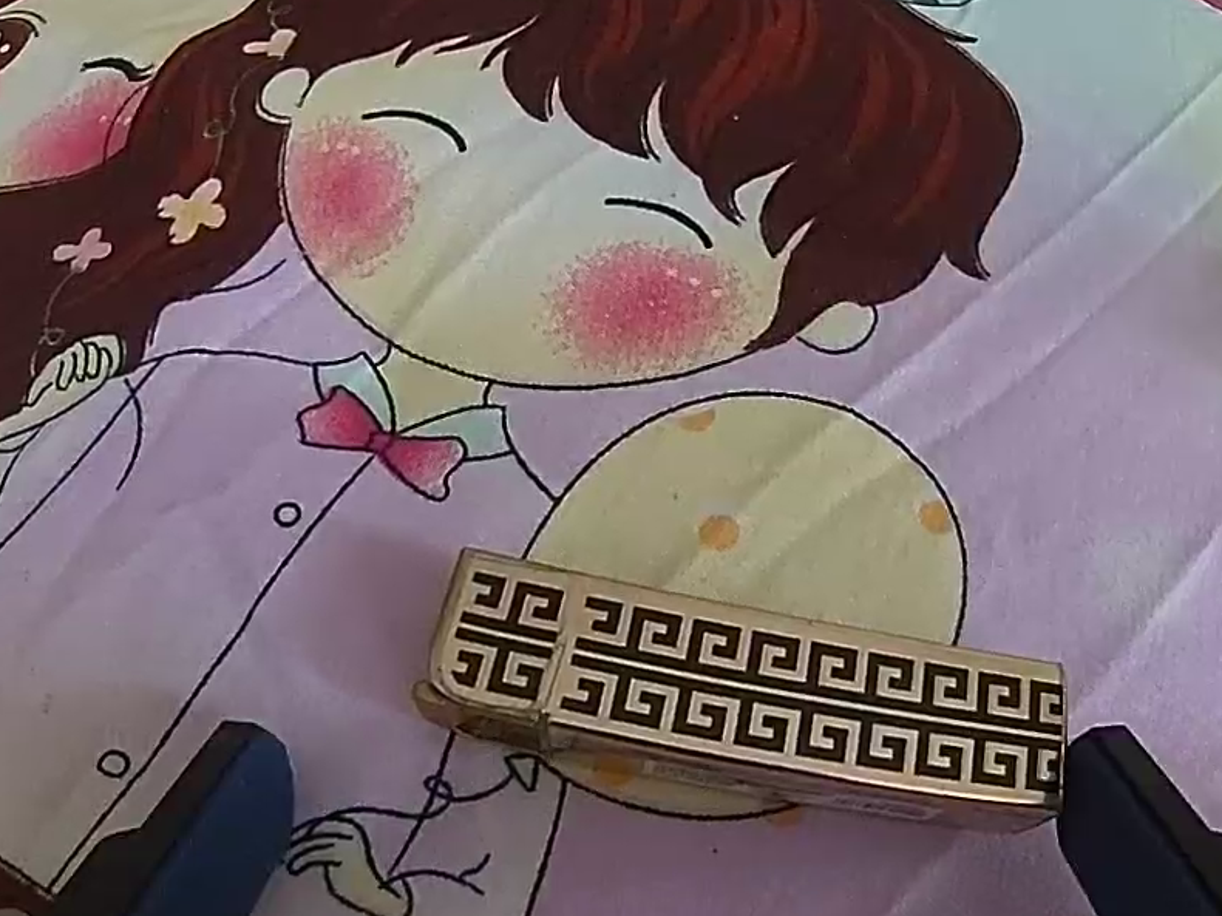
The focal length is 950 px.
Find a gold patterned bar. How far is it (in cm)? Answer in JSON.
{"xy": [590, 671], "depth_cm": 10.9}
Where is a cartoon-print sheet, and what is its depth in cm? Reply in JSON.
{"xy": [298, 175], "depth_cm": 15.2}
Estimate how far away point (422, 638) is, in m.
0.120
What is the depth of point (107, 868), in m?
0.075
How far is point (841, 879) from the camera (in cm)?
11.0
